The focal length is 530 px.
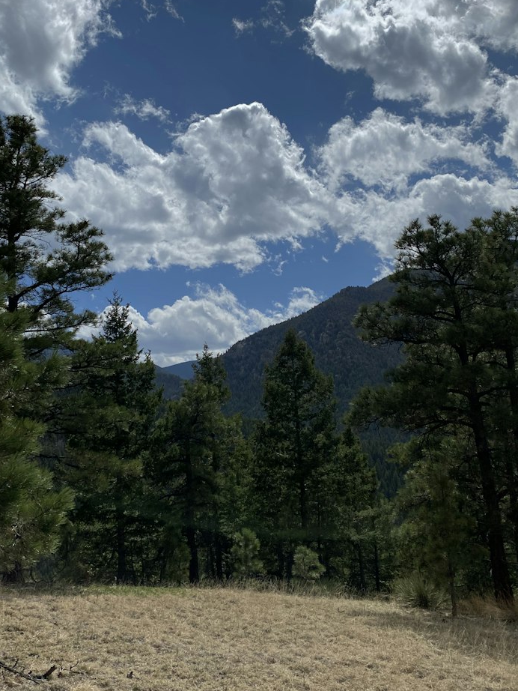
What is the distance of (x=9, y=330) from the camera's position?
6872 mm

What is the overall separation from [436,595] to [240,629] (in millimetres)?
7889

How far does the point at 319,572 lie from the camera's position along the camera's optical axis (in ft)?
78.9

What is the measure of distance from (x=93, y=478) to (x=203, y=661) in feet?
25.3

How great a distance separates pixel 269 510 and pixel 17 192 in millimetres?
21355

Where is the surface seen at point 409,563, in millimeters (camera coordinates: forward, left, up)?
(17135, -4477, -6451)

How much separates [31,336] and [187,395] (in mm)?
11157

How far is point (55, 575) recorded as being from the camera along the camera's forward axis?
2463cm

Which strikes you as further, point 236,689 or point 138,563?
point 138,563

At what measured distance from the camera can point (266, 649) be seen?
350 inches

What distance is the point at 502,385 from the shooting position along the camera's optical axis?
14480 mm

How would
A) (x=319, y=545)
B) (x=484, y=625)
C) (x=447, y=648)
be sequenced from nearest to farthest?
(x=447, y=648) → (x=484, y=625) → (x=319, y=545)

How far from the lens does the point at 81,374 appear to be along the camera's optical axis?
50.8 feet

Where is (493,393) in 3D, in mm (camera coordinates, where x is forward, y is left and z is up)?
(15677, -6544, -1273)

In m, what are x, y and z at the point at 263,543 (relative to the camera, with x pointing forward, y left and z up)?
(31.49, -0.15, -11.05)

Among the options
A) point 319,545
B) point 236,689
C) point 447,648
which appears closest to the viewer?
point 236,689

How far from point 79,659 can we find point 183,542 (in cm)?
2005

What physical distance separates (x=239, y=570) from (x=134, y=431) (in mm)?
6970

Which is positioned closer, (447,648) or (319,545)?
(447,648)

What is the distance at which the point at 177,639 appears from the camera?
29.7ft

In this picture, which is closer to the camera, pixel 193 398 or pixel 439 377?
pixel 439 377

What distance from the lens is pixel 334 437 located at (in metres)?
26.3

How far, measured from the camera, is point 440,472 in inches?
542
